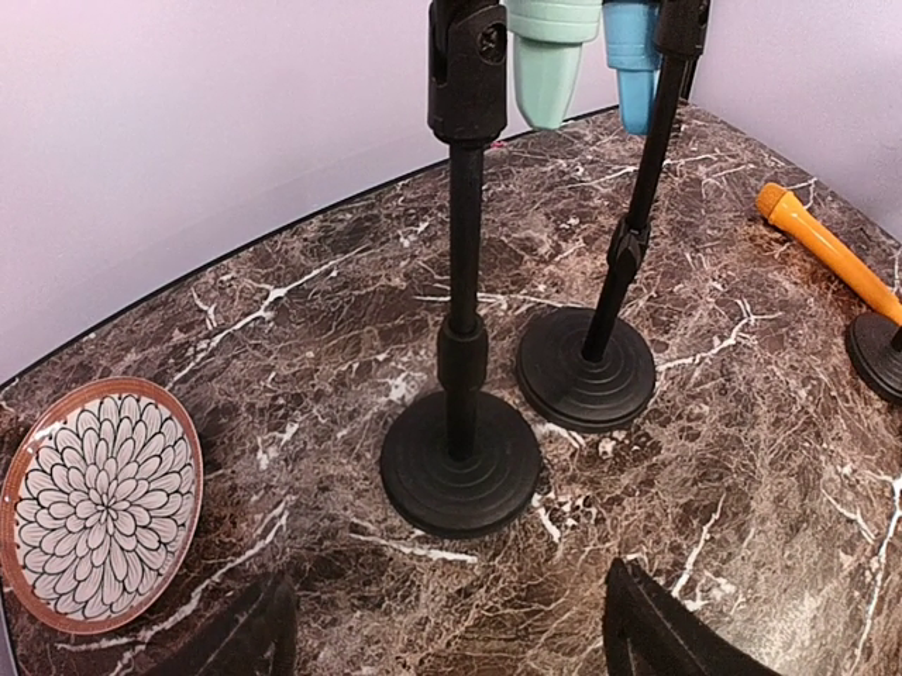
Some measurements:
(1) Direction check: does moving the round patterned plate at pixel <104, 478> to the teal microphone at pixel <553, 28> mean going left or right in the image?
Solution: Right
(2) The round patterned plate at pixel <104, 478> remains still. In the picture, must the teal microphone at pixel <553, 28> travel down or up to get to it?
Solution: Down
(3) The round patterned plate at pixel <104, 478> is where the teal microphone at pixel <553, 28> needs to go. Does it have to move closer to the camera or farther from the camera?
Solution: Farther
